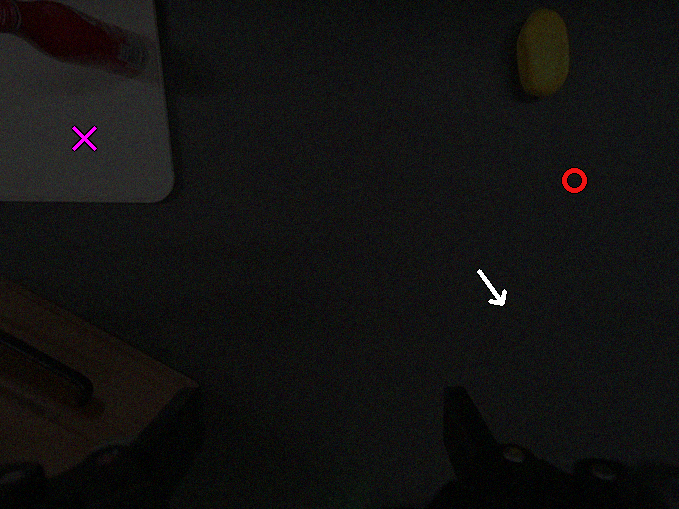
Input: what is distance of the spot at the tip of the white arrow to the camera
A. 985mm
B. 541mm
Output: B. 541mm
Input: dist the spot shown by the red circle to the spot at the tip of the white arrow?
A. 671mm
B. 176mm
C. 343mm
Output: B. 176mm
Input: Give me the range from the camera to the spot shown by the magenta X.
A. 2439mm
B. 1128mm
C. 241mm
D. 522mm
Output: D. 522mm
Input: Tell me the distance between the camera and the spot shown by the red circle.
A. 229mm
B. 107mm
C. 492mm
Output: C. 492mm
